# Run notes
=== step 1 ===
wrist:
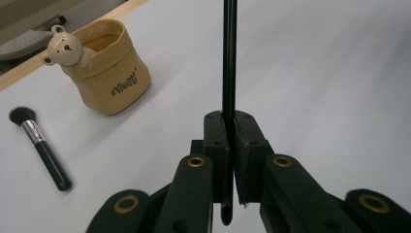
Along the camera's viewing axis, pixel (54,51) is 6.9 inches out.
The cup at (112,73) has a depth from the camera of 8.5 inches.
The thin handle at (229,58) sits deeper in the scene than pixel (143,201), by 1.0 inches.
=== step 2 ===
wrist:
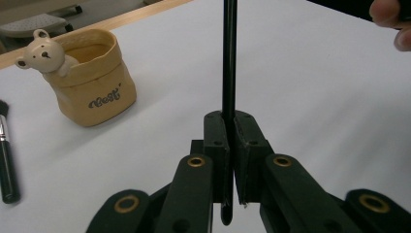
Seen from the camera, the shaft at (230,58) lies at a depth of 3.2 inches.
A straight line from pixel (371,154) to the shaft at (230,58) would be 8.1 inches long.
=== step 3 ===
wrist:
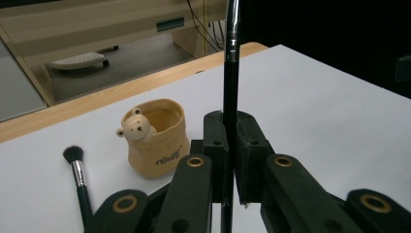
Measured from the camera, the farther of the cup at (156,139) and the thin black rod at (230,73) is the cup.
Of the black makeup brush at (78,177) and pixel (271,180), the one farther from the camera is the black makeup brush at (78,177).
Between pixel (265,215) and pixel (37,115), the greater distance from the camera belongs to pixel (37,115).
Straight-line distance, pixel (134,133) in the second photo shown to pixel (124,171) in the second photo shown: 1.8 inches.
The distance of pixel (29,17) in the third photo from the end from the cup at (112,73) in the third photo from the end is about 51.6 inches.
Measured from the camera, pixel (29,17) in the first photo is 43.5 inches away.
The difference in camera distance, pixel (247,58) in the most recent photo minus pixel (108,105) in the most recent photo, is 5.2 inches.
